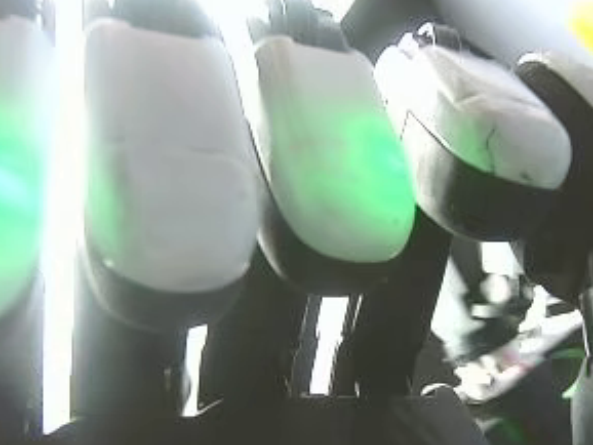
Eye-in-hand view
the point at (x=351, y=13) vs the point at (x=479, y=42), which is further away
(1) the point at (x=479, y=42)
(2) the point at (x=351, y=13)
1
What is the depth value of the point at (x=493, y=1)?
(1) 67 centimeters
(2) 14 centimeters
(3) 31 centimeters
1
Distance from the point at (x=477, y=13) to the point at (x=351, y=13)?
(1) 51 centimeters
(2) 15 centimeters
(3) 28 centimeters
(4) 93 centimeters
2
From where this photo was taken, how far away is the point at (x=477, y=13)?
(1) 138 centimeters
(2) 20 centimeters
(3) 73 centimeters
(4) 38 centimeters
3
